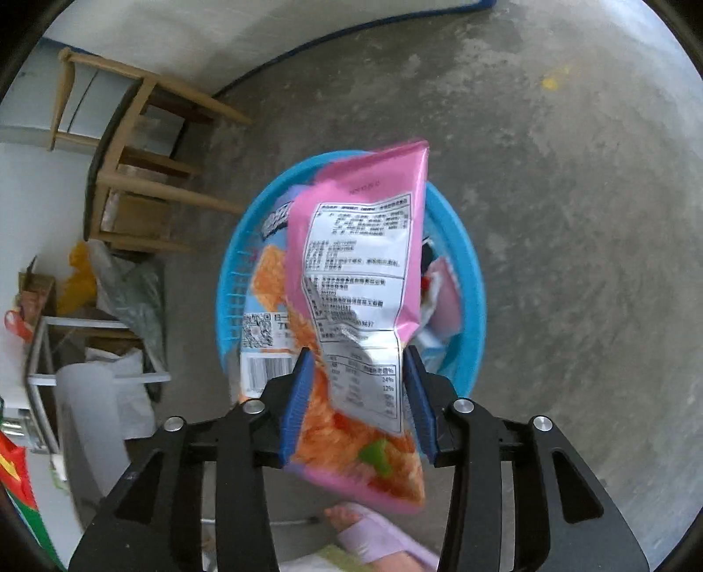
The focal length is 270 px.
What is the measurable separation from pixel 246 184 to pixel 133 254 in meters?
0.93

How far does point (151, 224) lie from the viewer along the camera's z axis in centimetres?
107.7

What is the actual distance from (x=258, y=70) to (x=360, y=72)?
622 millimetres

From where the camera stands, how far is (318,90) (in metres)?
0.60

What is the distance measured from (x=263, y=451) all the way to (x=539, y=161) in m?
0.49

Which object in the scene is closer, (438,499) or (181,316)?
(438,499)

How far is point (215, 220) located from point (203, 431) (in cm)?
87.2

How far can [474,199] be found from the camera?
385 mm

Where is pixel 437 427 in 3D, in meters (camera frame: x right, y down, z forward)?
(0.025, 0.040, 0.070)

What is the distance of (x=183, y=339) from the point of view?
850mm

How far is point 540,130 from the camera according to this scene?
31.8 cm

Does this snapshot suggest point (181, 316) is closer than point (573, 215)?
No

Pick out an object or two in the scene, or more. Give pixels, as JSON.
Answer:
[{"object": "pink snack packet", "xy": [355, 273]}, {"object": "blue plastic basket", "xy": [470, 281]}]

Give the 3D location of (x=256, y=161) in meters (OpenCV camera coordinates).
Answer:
(-0.293, -0.391, 0.709)

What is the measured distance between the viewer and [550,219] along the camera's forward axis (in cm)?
31.8

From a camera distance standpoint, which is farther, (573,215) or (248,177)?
(248,177)

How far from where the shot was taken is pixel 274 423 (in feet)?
0.24

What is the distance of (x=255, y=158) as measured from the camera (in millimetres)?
717
